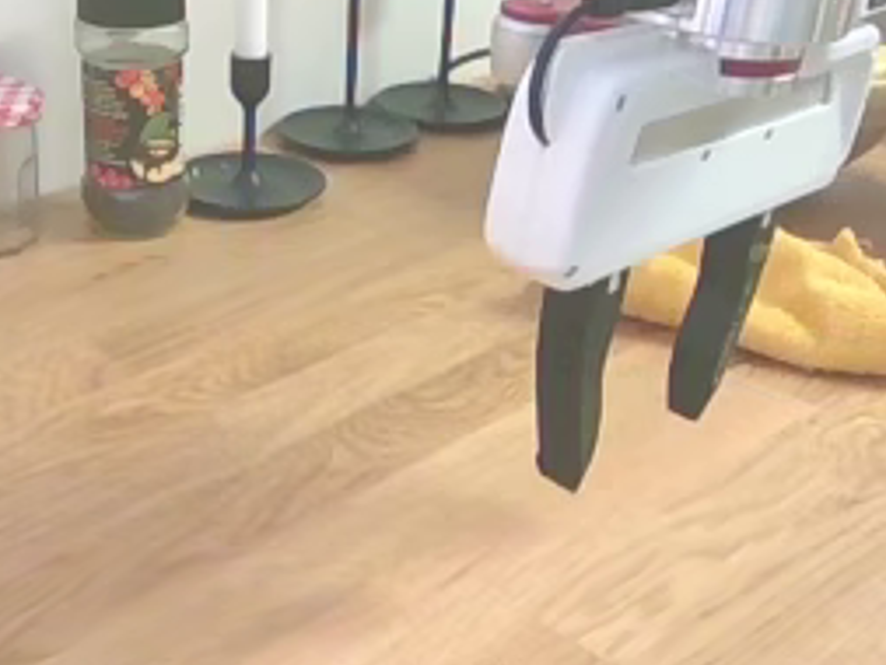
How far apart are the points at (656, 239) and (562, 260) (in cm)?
5.4
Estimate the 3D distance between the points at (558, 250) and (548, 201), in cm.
1.6
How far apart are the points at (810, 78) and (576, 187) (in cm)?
14.9
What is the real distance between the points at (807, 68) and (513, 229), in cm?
14.7
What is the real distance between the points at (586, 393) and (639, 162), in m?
0.095
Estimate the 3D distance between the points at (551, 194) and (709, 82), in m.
0.076
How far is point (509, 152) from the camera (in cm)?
44.2
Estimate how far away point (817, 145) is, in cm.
54.0
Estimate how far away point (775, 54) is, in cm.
46.5
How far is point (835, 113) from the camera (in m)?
0.541
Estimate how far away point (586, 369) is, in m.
0.492
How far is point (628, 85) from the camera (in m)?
0.426
